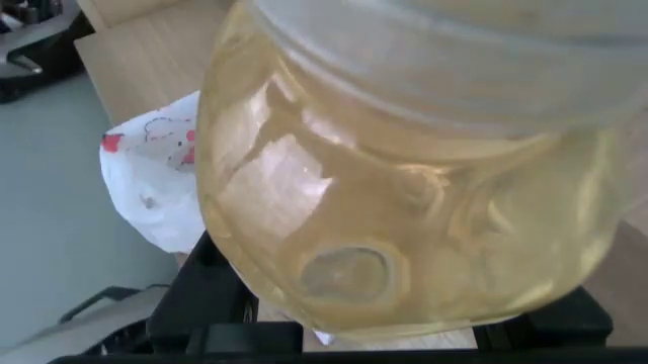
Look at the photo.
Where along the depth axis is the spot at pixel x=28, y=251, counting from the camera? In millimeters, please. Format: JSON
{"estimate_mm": 1125}
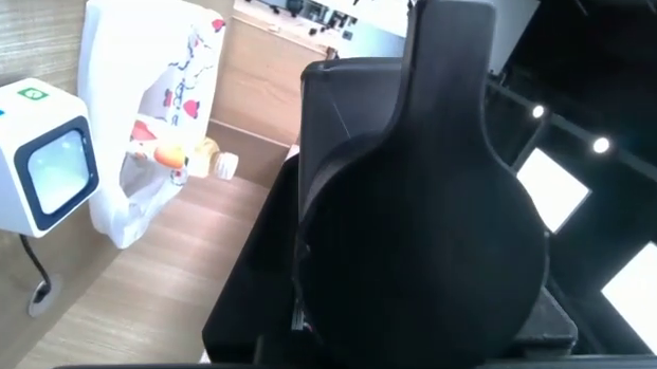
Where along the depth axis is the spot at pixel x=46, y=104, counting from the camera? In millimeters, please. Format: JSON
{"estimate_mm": 289}
